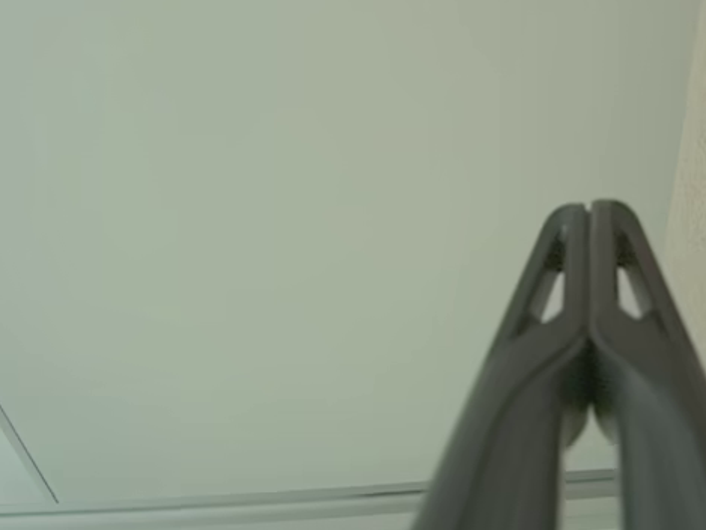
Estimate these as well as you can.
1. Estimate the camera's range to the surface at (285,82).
The surface at (285,82) sits 86.6 cm from the camera.
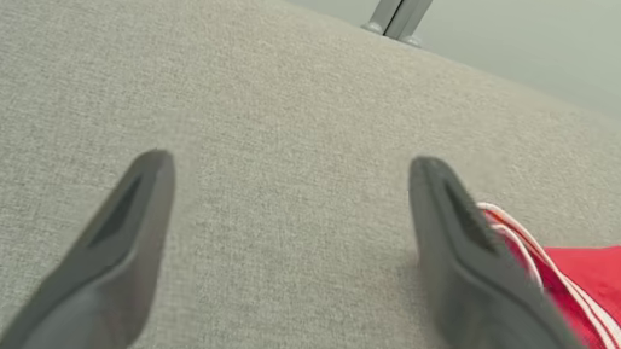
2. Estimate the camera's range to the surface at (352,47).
The surface at (352,47) sits 46.9 cm from the camera.
